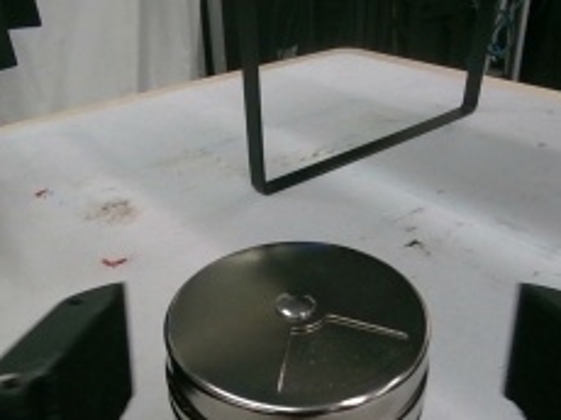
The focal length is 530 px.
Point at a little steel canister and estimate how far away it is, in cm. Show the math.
Position in the image: (298, 323)
Edge pixels: (174, 410), (420, 410)
Size in the image = 420 - 174 = 246 px
Actual size: about 3.5 cm
Depth = focal length * actual size / size in the image = 530 * 3.5 / 246 = 7.5 cm
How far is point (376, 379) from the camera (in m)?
0.07
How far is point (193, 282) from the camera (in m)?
0.09
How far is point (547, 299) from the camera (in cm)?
8.8
